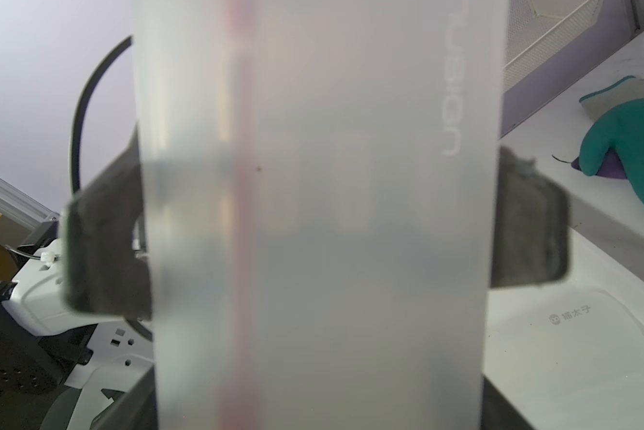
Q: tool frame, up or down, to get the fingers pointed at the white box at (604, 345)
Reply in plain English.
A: The gripper should go down.
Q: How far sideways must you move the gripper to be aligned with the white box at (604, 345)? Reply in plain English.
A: Just about 11 inches right.
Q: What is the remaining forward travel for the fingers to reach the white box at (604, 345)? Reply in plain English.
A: Approximately 6 inches.
